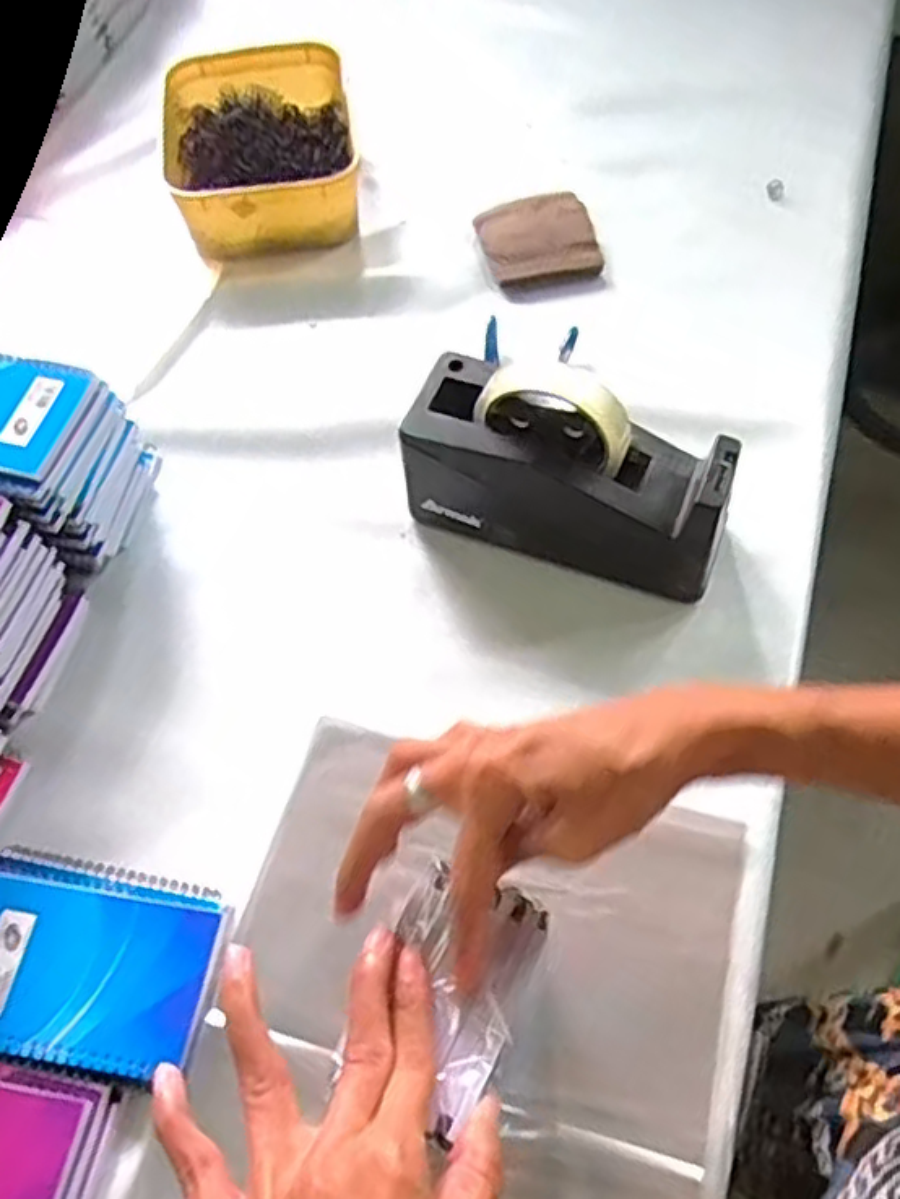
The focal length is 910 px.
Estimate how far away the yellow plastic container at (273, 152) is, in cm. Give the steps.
Edge pixels: (261, 46), (261, 256)
Real span ≈ 18.2 cm
Apparent span = 256 - 46 = 210 px
Depth = focal length × real span / apparent span = 910 × 18.2 / 210 = 78.9 cm
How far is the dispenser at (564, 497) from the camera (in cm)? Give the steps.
Edge pixels: (399, 426), (723, 526)
Real span ≈ 21.5 cm
Apparent span = √((723 - 399)² + (526 - 426)²) = 339 px
Depth = focal length × real span / apparent span = 910 × 21.5 / 339 = 57.7 cm
